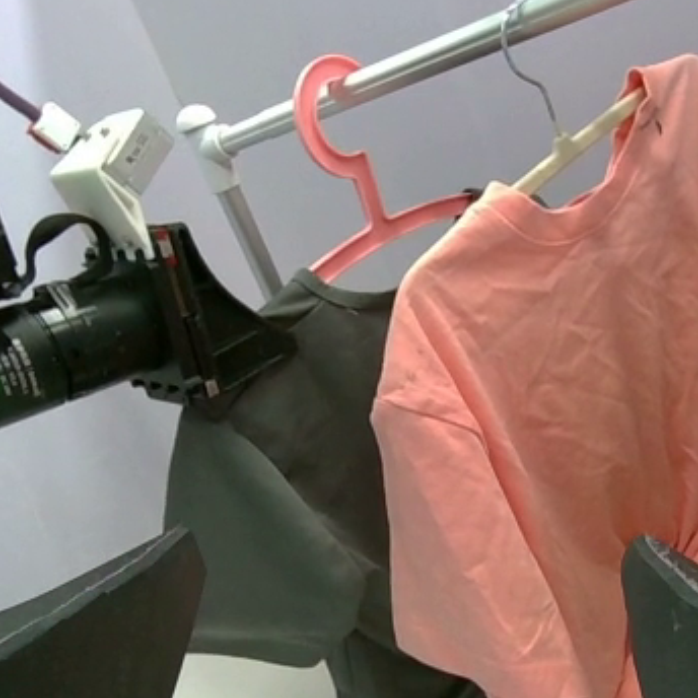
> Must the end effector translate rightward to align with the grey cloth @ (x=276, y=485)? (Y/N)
N.
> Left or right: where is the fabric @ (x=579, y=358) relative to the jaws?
Right.
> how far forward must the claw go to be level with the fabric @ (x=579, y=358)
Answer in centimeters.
30.0 centimeters.
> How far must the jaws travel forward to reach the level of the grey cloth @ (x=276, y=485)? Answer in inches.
8.6 inches.
